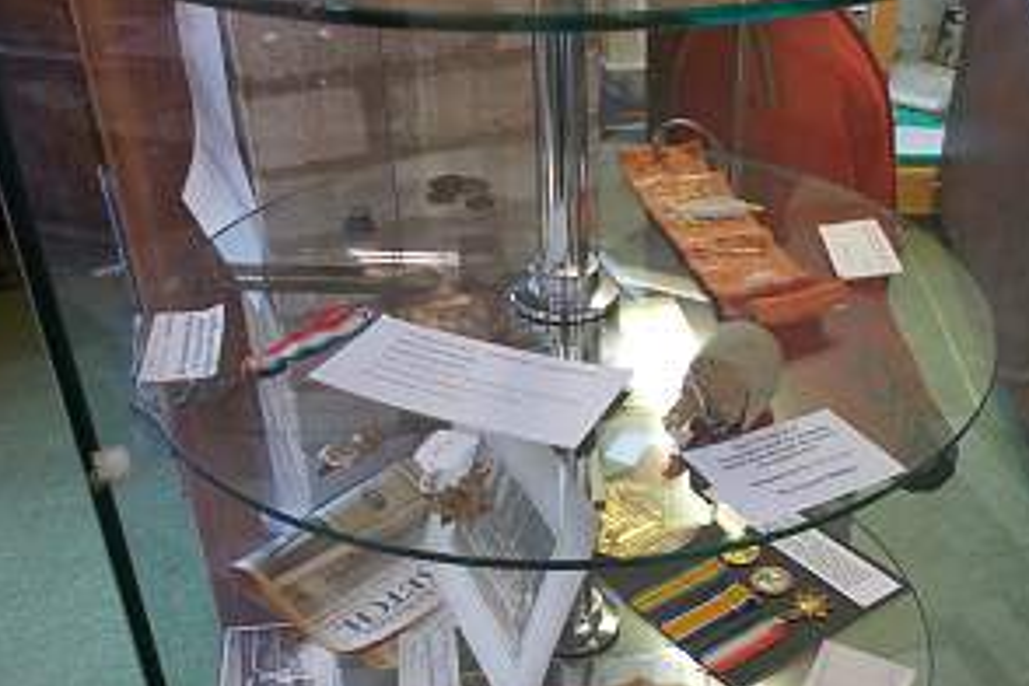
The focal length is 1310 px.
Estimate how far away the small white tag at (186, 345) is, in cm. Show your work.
Opposite edges: (143, 345), (223, 345)
Physical span ≈ 5.3 cm
Span in the image = 223 - 143 = 80 px
Distance from the camera = focal length × physical span / span in the image = 1310 × 5.3 / 80 = 86.8 cm
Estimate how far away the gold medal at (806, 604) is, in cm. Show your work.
Opposite edges: (786, 600), (831, 607)
Physical span ≈ 3.8 cm
Span in the image = √((831 - 786)² + (607 - 600)²) = 46 px
Distance from the camera = focal length × physical span / span in the image = 1310 × 3.8 / 46 = 108.2 cm
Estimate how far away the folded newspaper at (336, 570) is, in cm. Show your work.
Opposite edges: (242, 577), (418, 469)
Physical span ≈ 15.9 cm
Span in the image = √((418 - 242)² + (577 - 469)²) = 206 px
Distance from the camera = focal length × physical span / span in the image = 1310 × 15.9 / 206 = 101.1 cm
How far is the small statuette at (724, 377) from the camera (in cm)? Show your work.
Opposite edges: (724, 322), (724, 439)
Physical span ≈ 7.3 cm
Span in the image = 439 - 322 = 117 px
Distance from the camera = focal length × physical span / span in the image = 1310 × 7.3 / 117 = 81.7 cm
